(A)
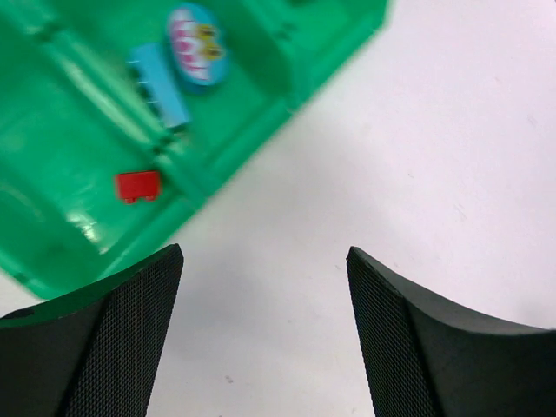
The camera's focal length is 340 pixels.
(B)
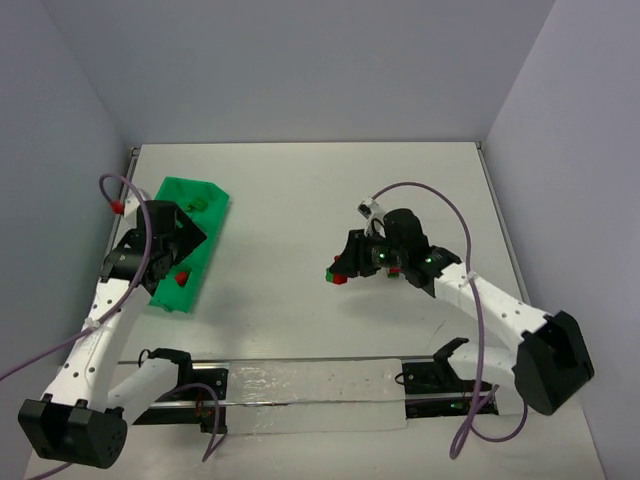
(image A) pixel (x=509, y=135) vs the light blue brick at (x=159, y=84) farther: Pixel (x=509, y=135)
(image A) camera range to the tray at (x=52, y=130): 267 mm
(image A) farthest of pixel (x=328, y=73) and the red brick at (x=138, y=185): Pixel (x=328, y=73)
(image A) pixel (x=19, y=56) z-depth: 239 mm
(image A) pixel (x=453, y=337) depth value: 64 mm
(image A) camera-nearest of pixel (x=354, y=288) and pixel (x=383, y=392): Pixel (x=383, y=392)
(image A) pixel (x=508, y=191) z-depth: 448 mm
